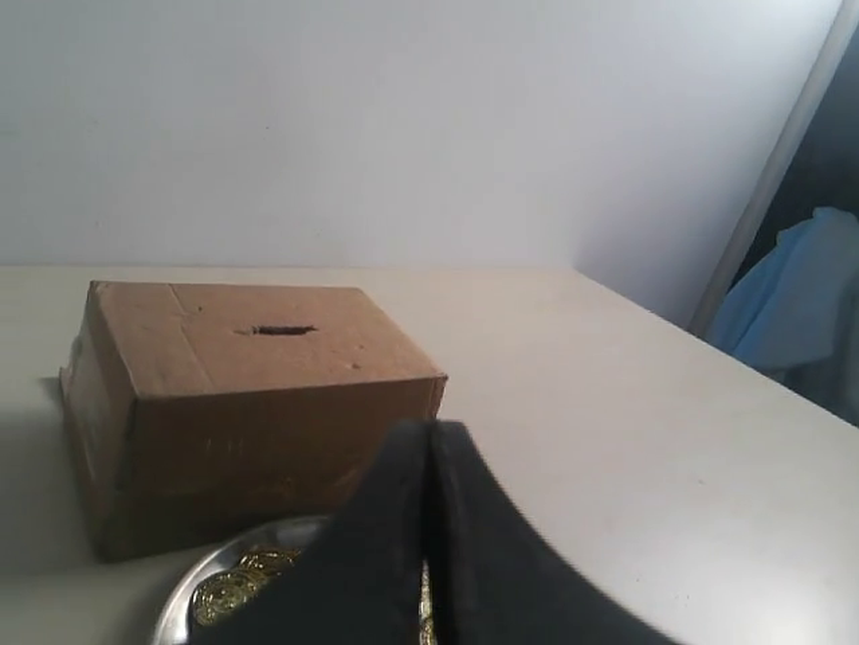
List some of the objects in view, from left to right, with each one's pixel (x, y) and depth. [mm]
silver metal bowl: [172, 626], 315 mm
brown cardboard box: [196, 414], 334 mm
light blue cloth: [788, 312], 1718 mm

